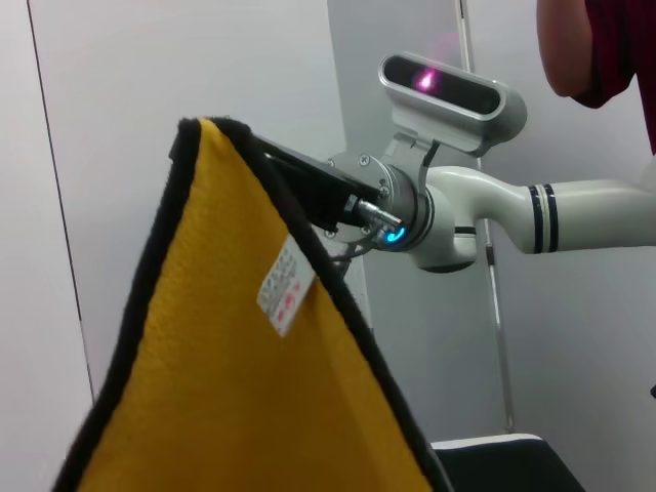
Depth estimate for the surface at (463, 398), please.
52.1 in.
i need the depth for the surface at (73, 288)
32.6 in.
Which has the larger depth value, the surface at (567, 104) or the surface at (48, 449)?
The surface at (567, 104).
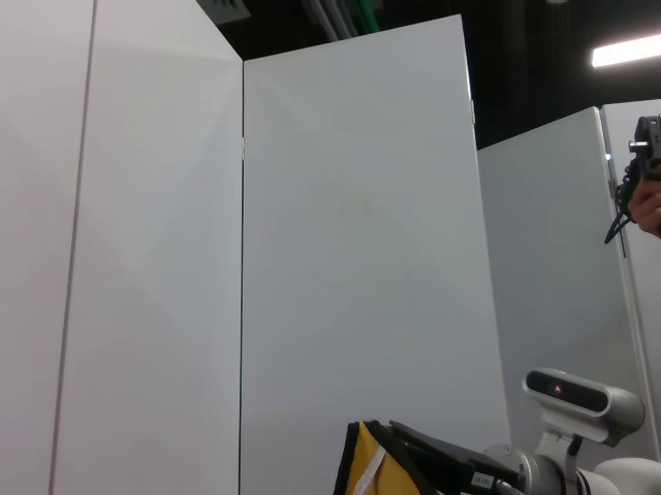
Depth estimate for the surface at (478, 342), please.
34.8 in.
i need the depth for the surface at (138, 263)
29.9 in.
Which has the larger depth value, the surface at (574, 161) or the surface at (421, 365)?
The surface at (574, 161).
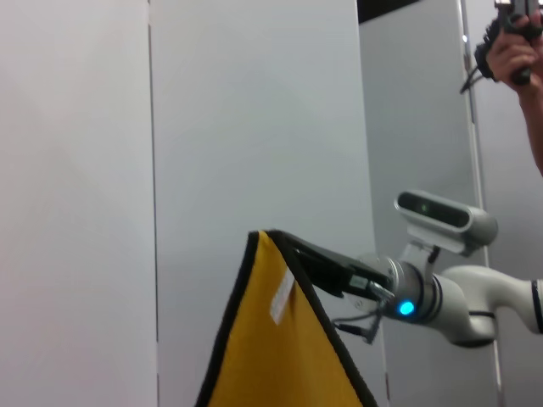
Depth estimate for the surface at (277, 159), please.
35.5 in.
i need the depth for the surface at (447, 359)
49.7 in.
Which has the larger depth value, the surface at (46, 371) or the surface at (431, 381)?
The surface at (431, 381).
